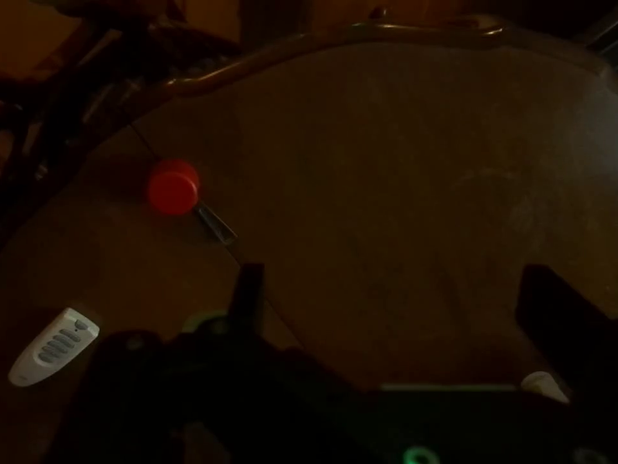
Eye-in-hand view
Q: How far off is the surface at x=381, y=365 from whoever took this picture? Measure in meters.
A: 0.696m
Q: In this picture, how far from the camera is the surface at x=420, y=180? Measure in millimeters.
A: 568mm
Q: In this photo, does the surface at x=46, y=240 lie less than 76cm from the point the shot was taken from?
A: yes
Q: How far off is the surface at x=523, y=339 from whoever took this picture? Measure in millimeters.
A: 710mm
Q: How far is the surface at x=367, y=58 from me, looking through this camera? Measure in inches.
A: 19.5in
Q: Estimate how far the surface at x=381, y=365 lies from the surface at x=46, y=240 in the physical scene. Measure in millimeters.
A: 475mm
